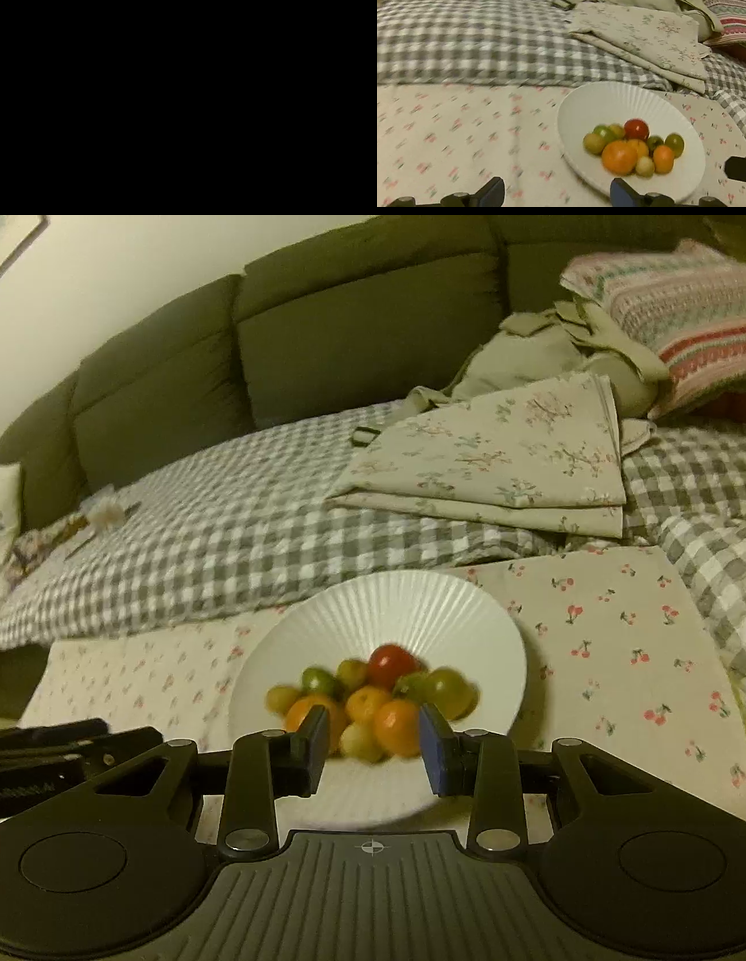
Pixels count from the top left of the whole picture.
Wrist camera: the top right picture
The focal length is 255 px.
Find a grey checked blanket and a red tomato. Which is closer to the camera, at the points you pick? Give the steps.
Grey checked blanket: at (452, 40), depth ≈ 37.5 cm
Red tomato: at (636, 128), depth ≈ 33.1 cm
Compare the depths: 33.1 < 37.5
Closer to the camera: red tomato
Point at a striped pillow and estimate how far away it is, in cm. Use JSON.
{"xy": [735, 3], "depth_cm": 51.4}
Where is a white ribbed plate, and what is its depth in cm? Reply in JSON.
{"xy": [632, 102], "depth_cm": 38.0}
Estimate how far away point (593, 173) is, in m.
0.267
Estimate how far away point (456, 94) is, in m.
0.364
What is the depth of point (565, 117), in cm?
31.9
